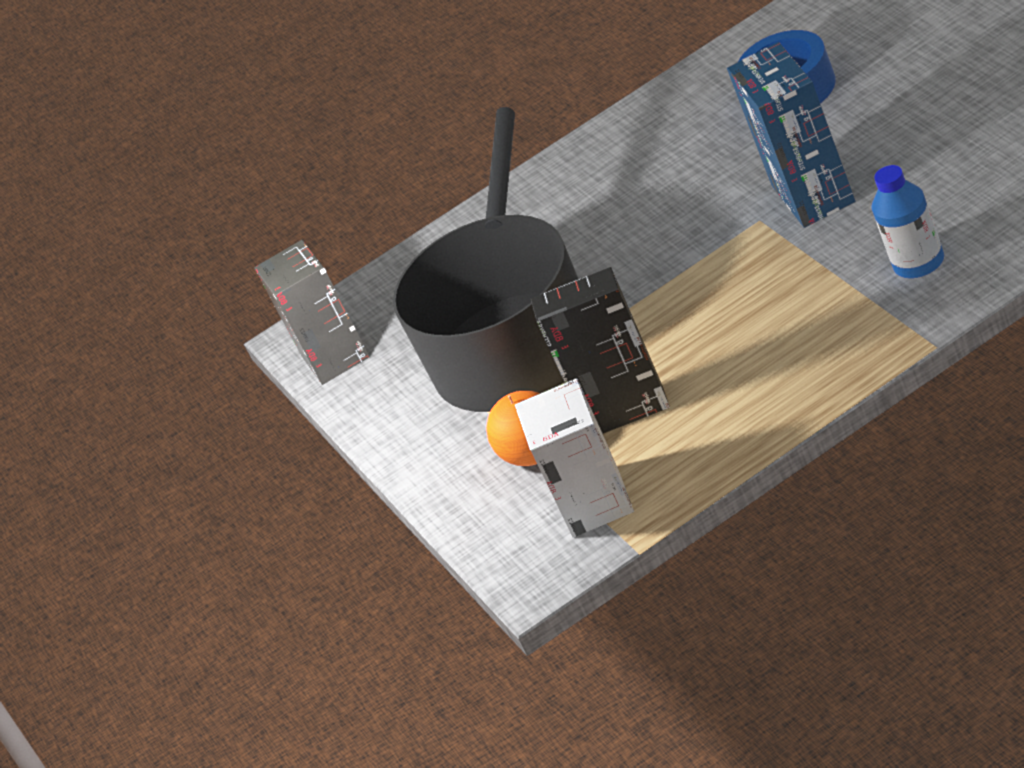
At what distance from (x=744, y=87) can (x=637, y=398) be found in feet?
1.218

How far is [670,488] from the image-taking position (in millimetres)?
3089

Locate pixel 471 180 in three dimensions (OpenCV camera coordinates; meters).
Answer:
(-0.064, -0.320, 4.729)

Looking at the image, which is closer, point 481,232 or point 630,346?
point 630,346

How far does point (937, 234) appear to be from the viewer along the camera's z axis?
319.6cm

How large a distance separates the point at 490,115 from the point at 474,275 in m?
1.483

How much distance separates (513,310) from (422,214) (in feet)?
4.348

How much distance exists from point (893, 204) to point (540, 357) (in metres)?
0.414

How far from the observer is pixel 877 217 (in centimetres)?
316.4

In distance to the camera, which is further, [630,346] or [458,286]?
[458,286]

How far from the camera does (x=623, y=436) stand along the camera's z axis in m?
3.176

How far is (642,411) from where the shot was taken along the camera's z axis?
3.181m

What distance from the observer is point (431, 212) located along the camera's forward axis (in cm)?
470.2

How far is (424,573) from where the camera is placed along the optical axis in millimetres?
4070

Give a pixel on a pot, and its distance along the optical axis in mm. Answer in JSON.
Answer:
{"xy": [483, 295], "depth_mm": 3415}

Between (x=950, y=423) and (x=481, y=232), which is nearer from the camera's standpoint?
(x=481, y=232)

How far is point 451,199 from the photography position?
4709mm

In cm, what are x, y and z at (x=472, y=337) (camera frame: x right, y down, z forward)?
(-4.2, -5.0, 321.1)
